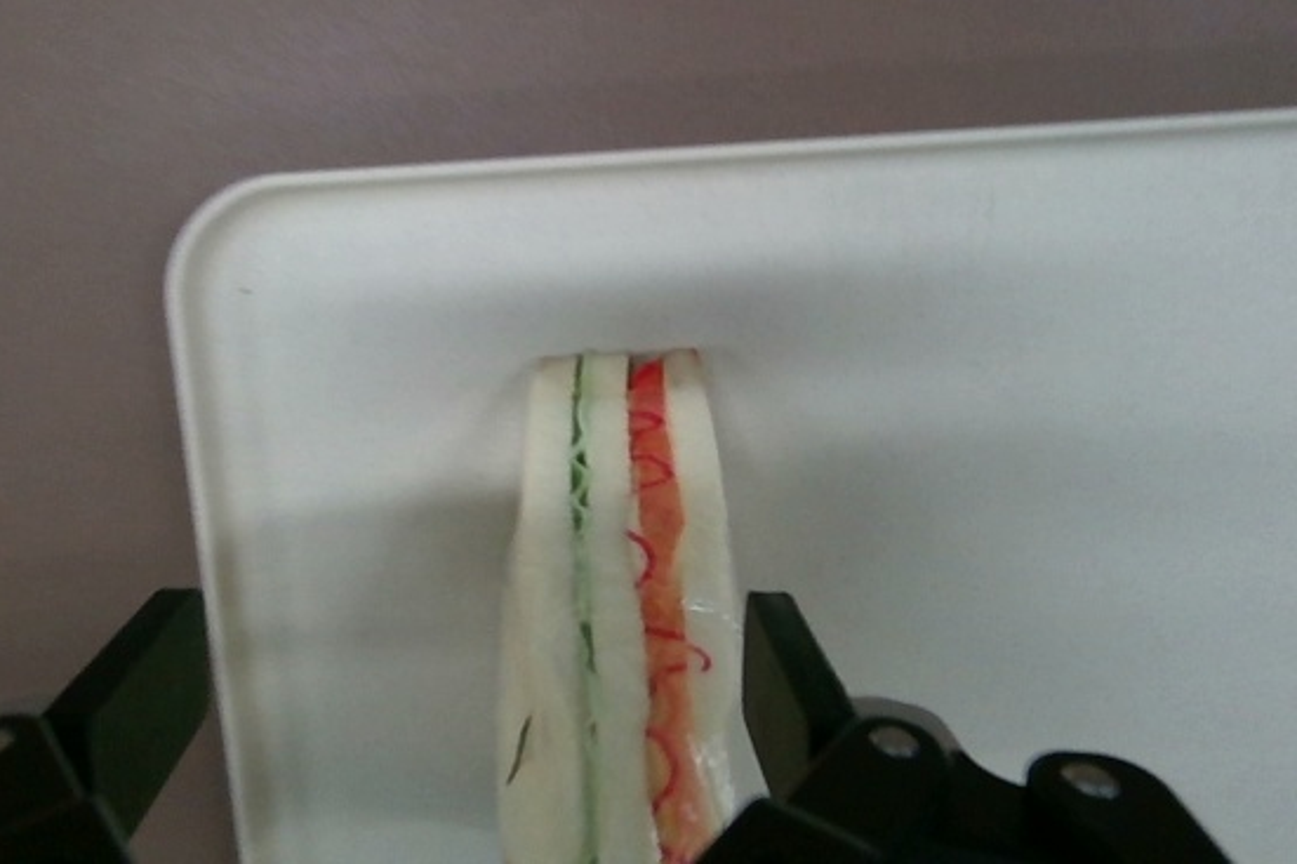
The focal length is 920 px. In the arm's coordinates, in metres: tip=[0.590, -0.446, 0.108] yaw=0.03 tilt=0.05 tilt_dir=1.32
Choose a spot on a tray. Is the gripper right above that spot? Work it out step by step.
Tray: at (1001, 351)
Where the gripper would land: (501, 449)
Gap right in the image: about 0.147 m
Gap up in the image: about 0.027 m
Image right, in the arm's axes = (cos(yaw), sin(yaw)) = (cos(0.03), sin(0.03)) = (1.000, 0.030)
Image up, in the arm's axes = (-sin(yaw), cos(yaw)) = (-0.030, 1.000)
Move = gap right * image right + gap up * image up = 0.147 * (1.000, 0.030) + 0.027 * (-0.030, 1.000) = (0.146, 0.031) m
Target = tip + move = (0.590, -0.446) + (0.146, 0.031) = (0.736, -0.415) m
Distance to move = sqrt(0.146^2 + 0.031^2) = 0.149 m
Lined up (within 0.02 m)? 0.149 >= 0.02, so no
